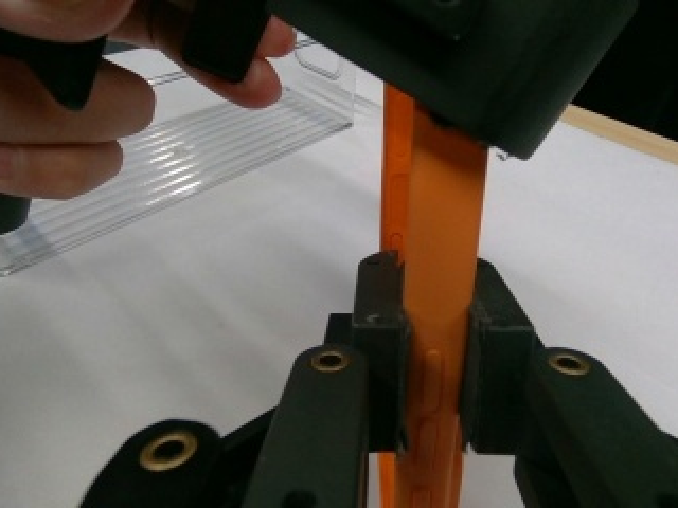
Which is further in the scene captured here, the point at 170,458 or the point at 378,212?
the point at 378,212

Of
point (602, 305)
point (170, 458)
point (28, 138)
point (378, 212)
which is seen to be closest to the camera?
point (170, 458)

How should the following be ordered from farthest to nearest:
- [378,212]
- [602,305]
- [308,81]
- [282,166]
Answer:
1. [308,81]
2. [282,166]
3. [378,212]
4. [602,305]

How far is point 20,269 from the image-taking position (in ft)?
0.792

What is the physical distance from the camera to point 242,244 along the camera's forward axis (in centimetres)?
25.8

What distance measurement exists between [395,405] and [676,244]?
27.4 centimetres

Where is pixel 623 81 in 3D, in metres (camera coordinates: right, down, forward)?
(0.873, -0.530, 1.335)

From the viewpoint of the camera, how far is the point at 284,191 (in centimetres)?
29.7

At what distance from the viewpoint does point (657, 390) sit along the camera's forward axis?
0.617 feet

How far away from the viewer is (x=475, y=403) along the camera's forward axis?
70 millimetres

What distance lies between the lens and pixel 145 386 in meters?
0.194

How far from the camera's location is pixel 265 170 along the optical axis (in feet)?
1.032

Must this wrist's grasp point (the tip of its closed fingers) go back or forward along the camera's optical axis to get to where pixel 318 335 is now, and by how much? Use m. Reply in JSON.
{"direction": "forward", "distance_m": 0.101}

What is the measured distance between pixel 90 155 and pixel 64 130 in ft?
0.033

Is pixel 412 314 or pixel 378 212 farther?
pixel 378 212

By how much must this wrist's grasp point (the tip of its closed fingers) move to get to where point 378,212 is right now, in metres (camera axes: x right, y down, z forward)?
(0.006, -0.032, 0.170)

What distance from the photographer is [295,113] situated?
0.373 meters

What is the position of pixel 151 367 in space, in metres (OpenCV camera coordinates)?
(-0.078, 0.048, 0.200)

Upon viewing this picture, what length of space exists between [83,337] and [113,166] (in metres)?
0.111

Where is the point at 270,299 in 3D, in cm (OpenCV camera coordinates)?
(-3.3, 2.2, 22.8)

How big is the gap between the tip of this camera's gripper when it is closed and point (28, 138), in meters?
0.097

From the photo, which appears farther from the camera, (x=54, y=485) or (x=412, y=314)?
(x=54, y=485)

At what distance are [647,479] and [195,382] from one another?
179 millimetres

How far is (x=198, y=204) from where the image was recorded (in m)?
0.285

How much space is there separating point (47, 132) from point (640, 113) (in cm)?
155.4

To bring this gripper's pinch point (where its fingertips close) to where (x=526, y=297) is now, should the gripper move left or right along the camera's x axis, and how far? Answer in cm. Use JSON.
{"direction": "right", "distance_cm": 7.8}

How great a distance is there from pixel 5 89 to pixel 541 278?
0.755 feet
